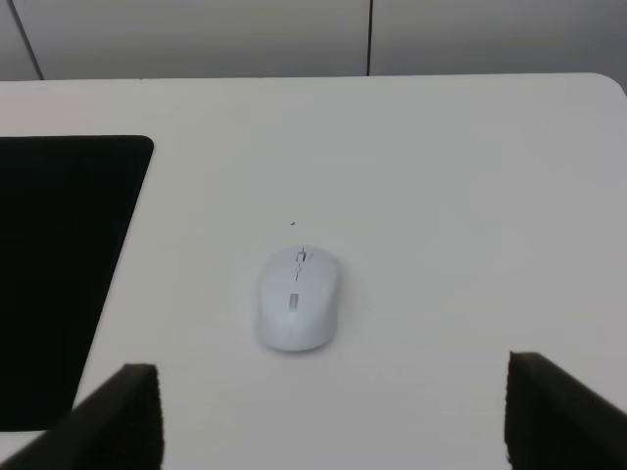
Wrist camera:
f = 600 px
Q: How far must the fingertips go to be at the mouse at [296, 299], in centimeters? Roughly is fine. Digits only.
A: 31
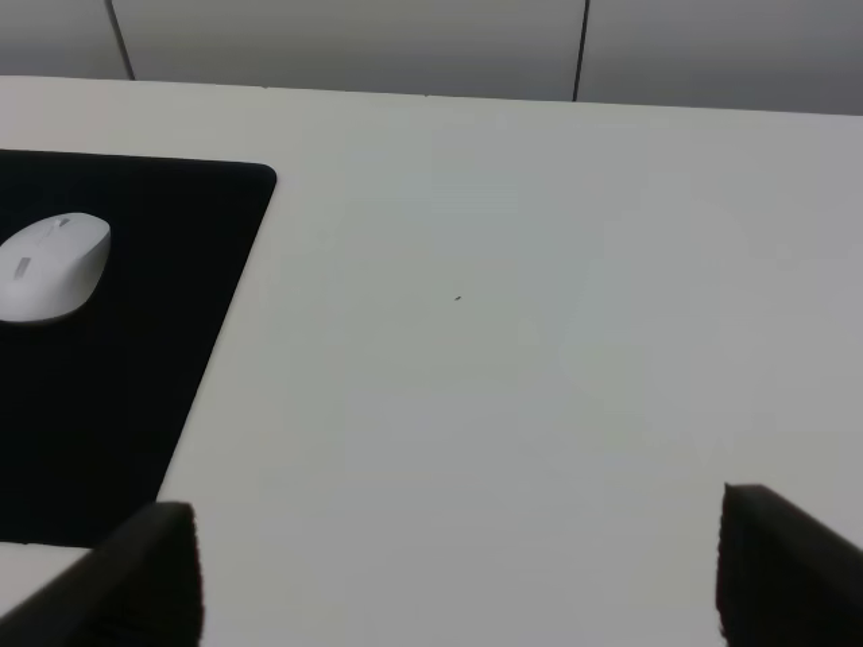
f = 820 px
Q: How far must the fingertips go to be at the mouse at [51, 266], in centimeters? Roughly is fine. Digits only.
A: 44
